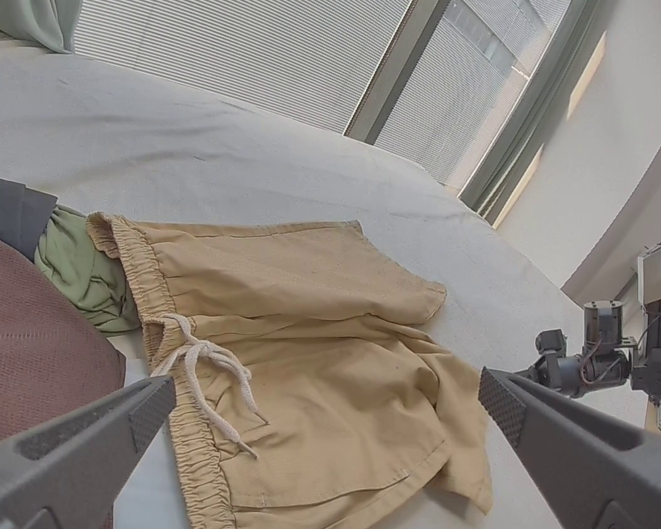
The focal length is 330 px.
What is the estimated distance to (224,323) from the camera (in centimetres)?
27.1

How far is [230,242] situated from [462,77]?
170.0 centimetres

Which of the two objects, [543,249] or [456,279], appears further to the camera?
[543,249]

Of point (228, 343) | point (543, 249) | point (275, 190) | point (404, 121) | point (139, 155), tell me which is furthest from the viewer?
point (543, 249)

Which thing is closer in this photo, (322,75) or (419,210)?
(419,210)

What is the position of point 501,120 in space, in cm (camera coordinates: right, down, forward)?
(111.1, -88.7, 181.8)

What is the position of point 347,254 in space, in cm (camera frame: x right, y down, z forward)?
(2.8, -1.6, 54.3)

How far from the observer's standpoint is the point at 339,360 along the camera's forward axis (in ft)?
1.126

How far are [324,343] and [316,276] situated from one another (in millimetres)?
117

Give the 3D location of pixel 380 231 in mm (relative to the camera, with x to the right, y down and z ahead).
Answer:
(108, -71, 700)

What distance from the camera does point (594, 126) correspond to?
5.055ft

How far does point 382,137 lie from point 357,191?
0.853 m

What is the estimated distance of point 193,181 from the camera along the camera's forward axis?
0.489m

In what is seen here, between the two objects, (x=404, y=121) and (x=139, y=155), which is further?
(x=404, y=121)

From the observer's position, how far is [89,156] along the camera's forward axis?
39.1 cm

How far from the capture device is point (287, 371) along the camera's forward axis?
1.017 ft

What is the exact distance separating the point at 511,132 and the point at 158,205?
6.861ft

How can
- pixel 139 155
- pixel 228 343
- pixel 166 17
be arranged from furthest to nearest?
pixel 166 17
pixel 139 155
pixel 228 343

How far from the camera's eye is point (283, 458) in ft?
0.781

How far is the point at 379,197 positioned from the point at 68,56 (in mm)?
1006

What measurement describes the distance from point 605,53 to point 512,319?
2075mm

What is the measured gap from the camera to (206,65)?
103.6cm

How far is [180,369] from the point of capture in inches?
9.05
